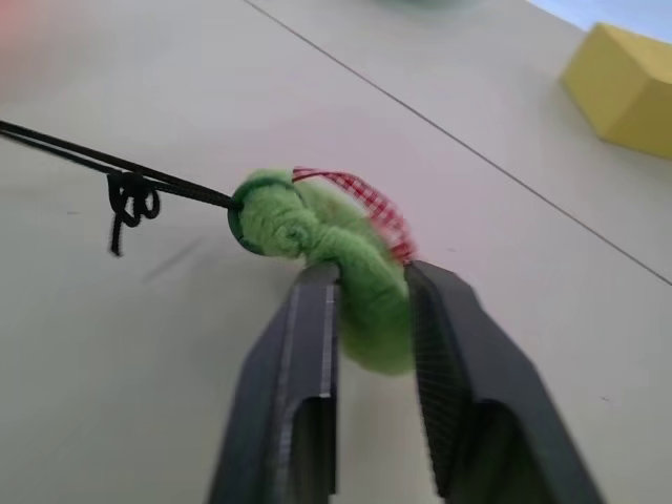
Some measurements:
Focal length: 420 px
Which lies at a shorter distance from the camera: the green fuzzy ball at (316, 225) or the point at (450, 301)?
The point at (450, 301)
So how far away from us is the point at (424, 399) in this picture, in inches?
3.1 in
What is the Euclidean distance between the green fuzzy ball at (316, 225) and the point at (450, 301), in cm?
4.3 cm
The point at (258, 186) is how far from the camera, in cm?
11.5 cm
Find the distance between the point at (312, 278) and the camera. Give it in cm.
8.5 cm
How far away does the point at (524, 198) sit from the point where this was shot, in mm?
236 mm
